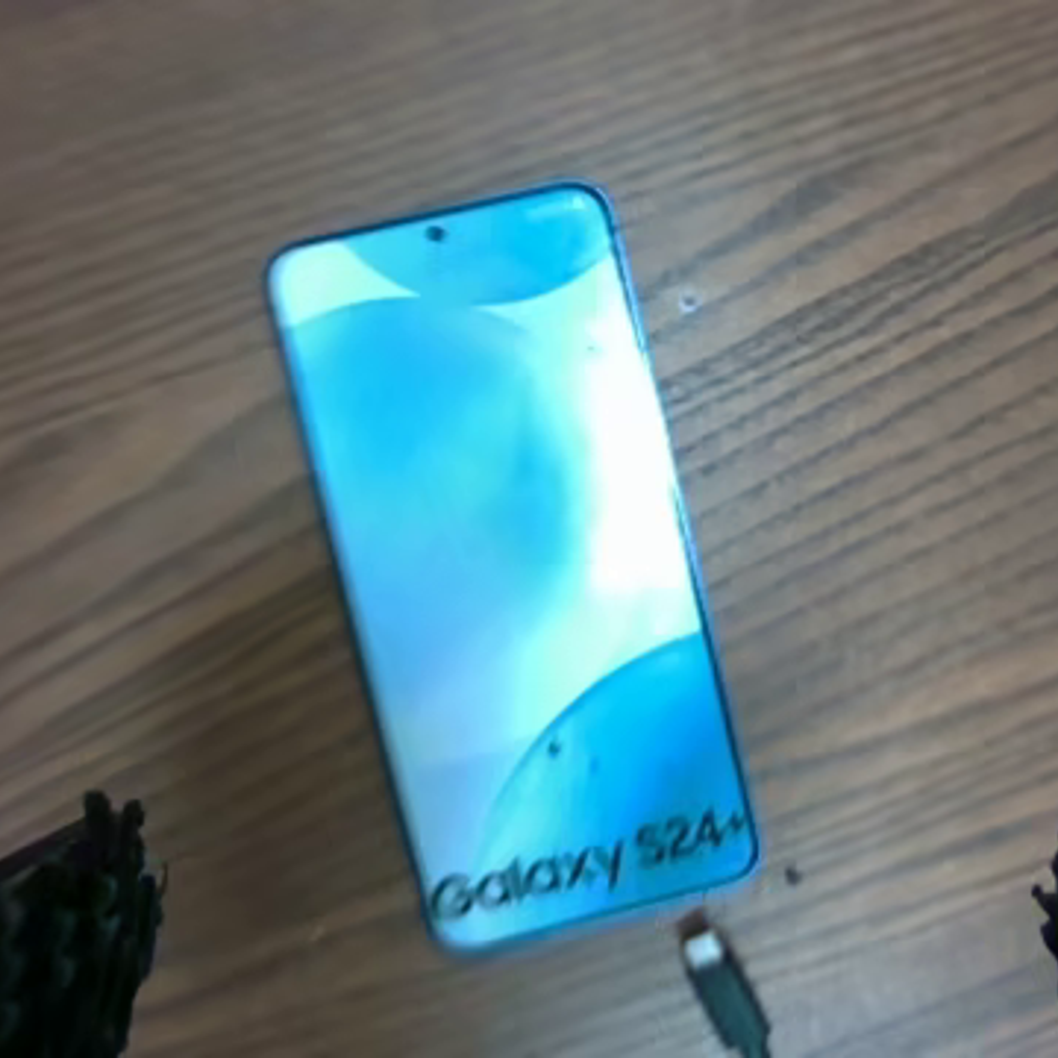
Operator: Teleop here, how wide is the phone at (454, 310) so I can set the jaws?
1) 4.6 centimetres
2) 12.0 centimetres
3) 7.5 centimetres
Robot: 3
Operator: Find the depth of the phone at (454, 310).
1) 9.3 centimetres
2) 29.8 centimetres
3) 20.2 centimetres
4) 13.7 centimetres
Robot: 3
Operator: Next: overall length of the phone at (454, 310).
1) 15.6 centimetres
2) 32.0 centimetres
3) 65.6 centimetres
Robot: 1
